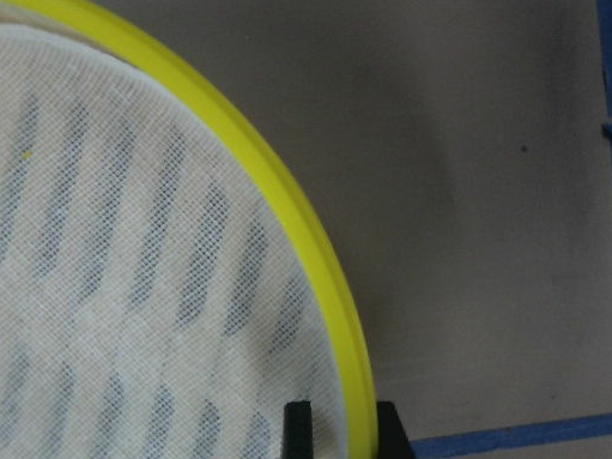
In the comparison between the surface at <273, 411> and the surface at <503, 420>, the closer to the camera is the surface at <273, 411>.
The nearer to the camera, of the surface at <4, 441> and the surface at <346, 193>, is the surface at <4, 441>.
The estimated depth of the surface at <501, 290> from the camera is 9.7 in.
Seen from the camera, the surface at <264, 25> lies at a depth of 9.4 in.
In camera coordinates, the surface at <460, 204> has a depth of 9.6 in.
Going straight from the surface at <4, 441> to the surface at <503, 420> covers 7.8 in.
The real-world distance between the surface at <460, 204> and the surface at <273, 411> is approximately 5.2 in.
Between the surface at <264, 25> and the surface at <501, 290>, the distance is 6.1 in.
